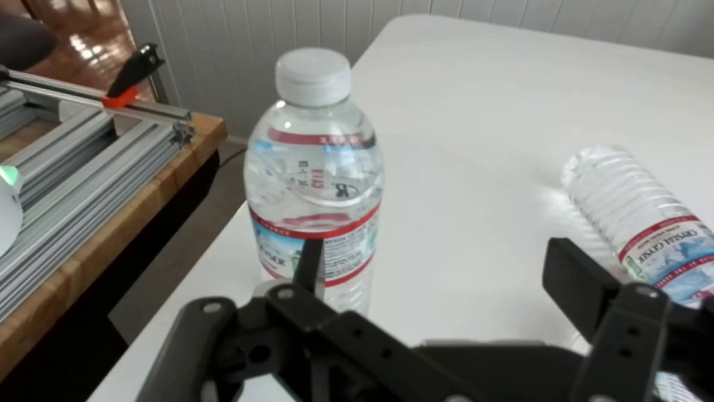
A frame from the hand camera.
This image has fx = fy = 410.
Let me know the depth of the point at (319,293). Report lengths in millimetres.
136 mm
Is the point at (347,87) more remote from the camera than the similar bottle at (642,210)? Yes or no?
No
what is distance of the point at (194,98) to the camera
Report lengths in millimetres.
1729 mm
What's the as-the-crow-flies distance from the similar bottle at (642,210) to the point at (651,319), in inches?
10.5 in
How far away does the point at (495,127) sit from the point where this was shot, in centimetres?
48.6 cm
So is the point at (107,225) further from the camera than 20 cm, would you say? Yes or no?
Yes
